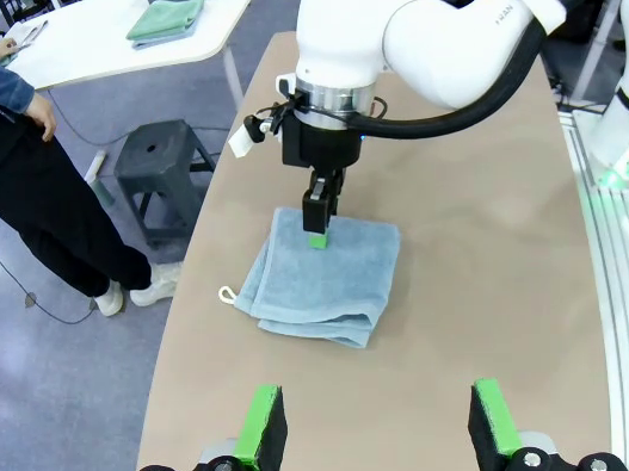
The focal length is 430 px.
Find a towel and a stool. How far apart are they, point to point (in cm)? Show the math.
Towel: pixel (304, 291), depth ≈ 56.8 cm
Stool: pixel (154, 163), depth ≈ 130.6 cm
Offset across the image ≈ 78.7 cm
Depth offset = 130.6 - 56.8 = 73.8 cm
Straight-line distance = √(offset across the image² + depth offset²) = √(78.7² + 73.8²) = 107.9 cm
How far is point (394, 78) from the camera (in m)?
0.772
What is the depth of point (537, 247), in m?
0.604
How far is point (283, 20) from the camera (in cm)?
236.4
